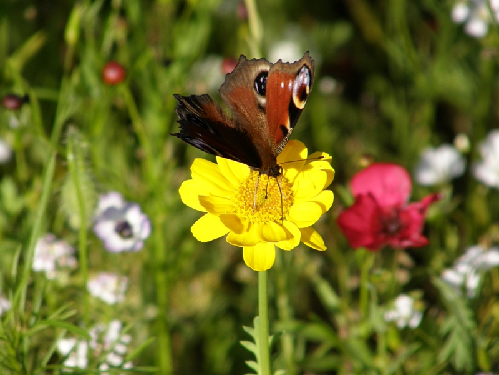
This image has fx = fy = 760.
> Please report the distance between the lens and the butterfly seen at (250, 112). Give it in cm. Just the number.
23.9
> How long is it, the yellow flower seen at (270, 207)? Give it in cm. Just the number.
4.2
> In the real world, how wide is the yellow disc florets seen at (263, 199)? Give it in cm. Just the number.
1.8
